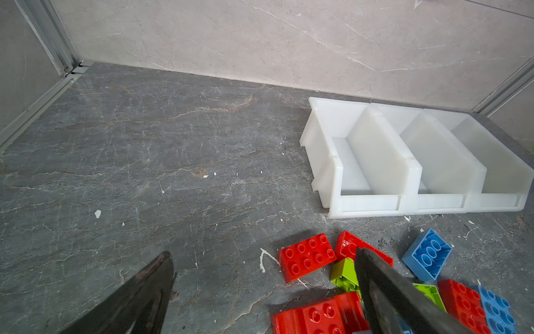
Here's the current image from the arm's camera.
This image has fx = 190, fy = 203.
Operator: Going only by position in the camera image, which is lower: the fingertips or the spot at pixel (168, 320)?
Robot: the spot at pixel (168, 320)
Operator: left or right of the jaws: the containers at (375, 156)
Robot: right
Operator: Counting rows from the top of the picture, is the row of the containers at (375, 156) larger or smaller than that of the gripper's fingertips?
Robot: smaller
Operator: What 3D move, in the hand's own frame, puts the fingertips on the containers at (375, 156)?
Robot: right by 18.5 cm, down by 4.9 cm and forward by 21.7 cm
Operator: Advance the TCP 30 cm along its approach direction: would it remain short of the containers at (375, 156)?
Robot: nope
